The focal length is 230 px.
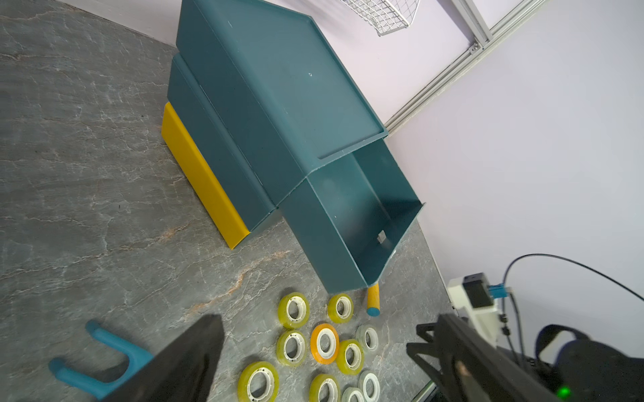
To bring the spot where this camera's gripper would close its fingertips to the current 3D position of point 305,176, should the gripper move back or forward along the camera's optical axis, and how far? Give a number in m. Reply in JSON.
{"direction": "forward", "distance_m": 0.106}

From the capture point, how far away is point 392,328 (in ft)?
1.584

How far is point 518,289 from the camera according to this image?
63.5 cm

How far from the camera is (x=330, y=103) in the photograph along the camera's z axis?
26.6 centimetres

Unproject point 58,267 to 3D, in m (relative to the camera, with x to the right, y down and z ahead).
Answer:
(-0.279, 0.069, 0.236)

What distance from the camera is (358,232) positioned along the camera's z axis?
0.309 meters

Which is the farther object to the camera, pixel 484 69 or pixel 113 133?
pixel 484 69

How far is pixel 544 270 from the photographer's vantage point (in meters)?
0.596

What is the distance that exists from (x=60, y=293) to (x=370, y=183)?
388mm

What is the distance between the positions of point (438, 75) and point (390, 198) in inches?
24.79

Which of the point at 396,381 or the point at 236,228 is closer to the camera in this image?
the point at 236,228

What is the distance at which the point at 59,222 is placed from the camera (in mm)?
250

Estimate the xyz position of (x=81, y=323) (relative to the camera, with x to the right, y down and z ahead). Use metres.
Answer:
(-0.248, 0.120, 0.230)

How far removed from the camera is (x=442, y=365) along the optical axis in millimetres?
86

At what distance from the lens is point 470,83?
71.9cm

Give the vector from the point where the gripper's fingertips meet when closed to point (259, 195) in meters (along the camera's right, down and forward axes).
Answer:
(-0.072, -0.053, 0.156)

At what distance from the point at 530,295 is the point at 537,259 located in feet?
0.316

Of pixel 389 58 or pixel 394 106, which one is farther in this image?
pixel 394 106

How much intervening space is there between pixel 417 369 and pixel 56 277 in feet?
1.936

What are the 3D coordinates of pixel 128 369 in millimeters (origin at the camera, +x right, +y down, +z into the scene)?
(-194, 159, 223)

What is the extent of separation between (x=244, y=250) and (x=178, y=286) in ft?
0.316

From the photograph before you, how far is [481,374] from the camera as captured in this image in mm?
65

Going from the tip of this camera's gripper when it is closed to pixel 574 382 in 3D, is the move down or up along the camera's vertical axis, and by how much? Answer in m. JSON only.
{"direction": "down", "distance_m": 0.096}

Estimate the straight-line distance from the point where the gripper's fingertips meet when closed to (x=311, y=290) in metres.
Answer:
0.326

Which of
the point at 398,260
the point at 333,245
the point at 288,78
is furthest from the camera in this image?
the point at 398,260

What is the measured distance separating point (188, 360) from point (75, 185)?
1.059ft

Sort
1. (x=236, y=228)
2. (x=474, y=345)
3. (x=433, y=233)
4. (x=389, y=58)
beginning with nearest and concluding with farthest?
(x=474, y=345), (x=236, y=228), (x=389, y=58), (x=433, y=233)
